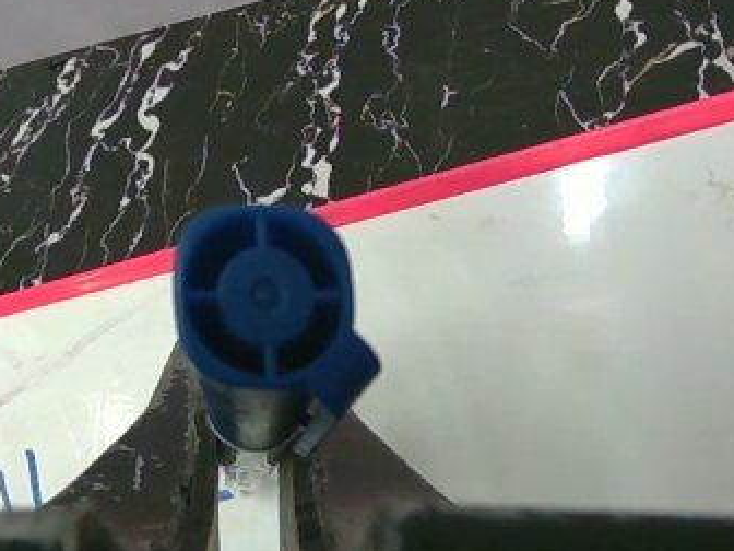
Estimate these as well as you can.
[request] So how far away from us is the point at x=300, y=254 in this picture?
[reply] It's roughly 6.0 cm from the lens.
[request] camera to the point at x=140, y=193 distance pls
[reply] I'd estimate 53.9 cm.
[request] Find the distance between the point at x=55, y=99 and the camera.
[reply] It's 64.7 cm away.
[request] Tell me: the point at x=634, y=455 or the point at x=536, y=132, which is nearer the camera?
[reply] The point at x=634, y=455, by the look of it.
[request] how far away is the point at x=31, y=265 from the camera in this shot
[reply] Depth: 54.0 cm.
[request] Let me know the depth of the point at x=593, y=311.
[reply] It's roughly 19.4 cm from the lens.
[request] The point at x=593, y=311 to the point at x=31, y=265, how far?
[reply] I get 43.9 cm.
